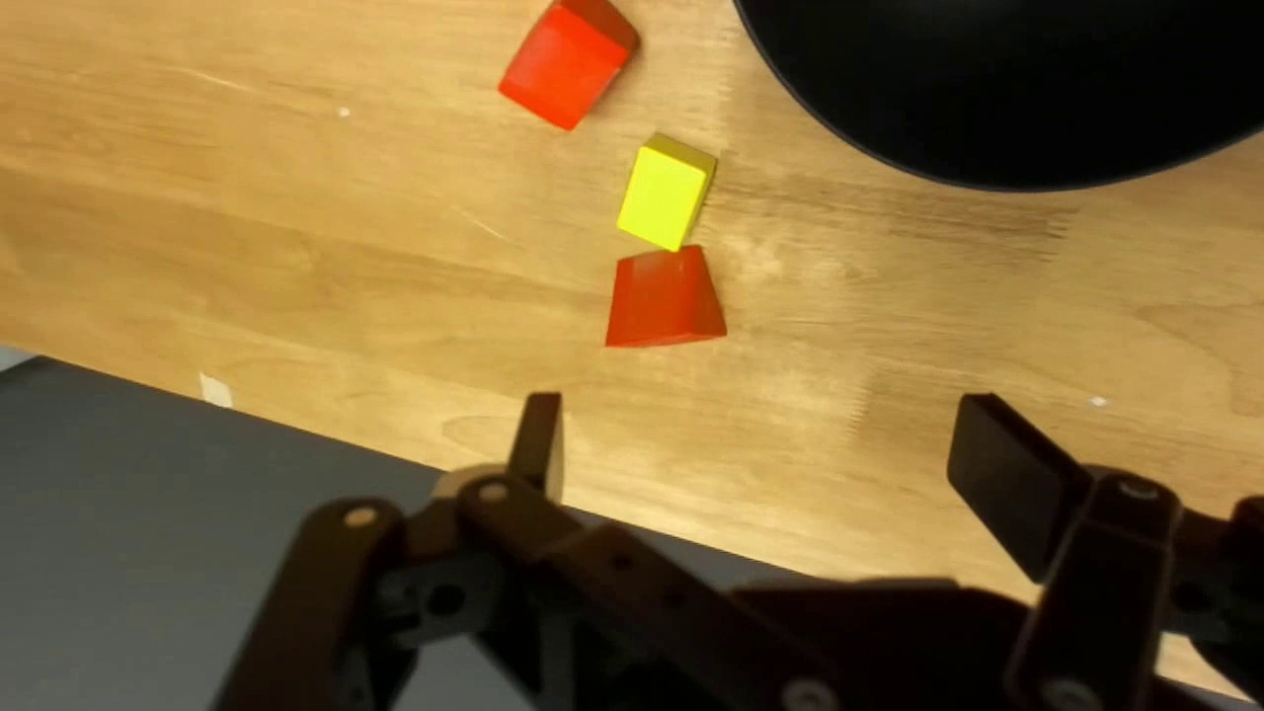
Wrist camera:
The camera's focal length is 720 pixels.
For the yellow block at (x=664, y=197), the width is 3.0 centimeters.
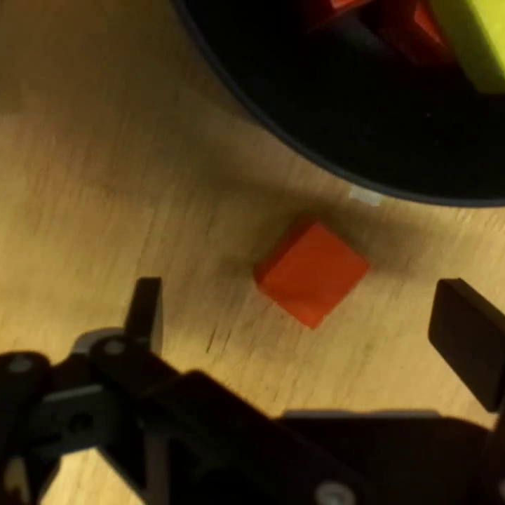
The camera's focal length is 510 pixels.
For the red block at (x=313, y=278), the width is 3.1 centimeters.
